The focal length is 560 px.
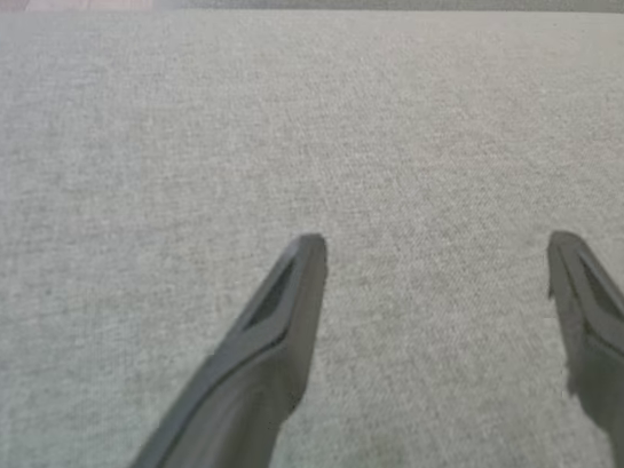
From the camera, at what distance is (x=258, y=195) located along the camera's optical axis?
0.16m

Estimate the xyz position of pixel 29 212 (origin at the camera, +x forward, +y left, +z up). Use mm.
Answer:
(158, 70, 6)

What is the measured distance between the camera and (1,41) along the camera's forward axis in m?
0.24

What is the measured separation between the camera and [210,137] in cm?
18.4

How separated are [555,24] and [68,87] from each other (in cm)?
24.8

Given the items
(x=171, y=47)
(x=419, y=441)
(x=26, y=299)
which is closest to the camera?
(x=419, y=441)

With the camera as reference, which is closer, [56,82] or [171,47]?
[56,82]

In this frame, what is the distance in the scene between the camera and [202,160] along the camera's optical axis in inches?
6.88

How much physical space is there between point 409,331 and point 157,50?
167 mm

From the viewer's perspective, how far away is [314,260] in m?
0.10

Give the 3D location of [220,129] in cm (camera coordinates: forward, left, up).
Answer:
(18.8, 2.8, 3.4)

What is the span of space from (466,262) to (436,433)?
0.05 m

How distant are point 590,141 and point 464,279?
0.302ft

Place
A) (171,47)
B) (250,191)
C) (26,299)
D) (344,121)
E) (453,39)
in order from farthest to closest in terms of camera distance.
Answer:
1. (453,39)
2. (171,47)
3. (344,121)
4. (250,191)
5. (26,299)

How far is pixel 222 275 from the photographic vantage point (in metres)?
0.14

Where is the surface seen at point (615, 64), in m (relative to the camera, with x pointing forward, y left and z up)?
(0.247, -0.147, 0.083)

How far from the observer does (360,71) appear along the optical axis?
22.7cm

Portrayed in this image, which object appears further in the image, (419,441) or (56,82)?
(56,82)

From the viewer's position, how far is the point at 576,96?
215 mm

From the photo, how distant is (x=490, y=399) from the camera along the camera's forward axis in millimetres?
116

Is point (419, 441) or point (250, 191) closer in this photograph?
point (419, 441)

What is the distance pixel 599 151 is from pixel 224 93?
136 mm

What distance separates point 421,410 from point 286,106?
0.401 feet
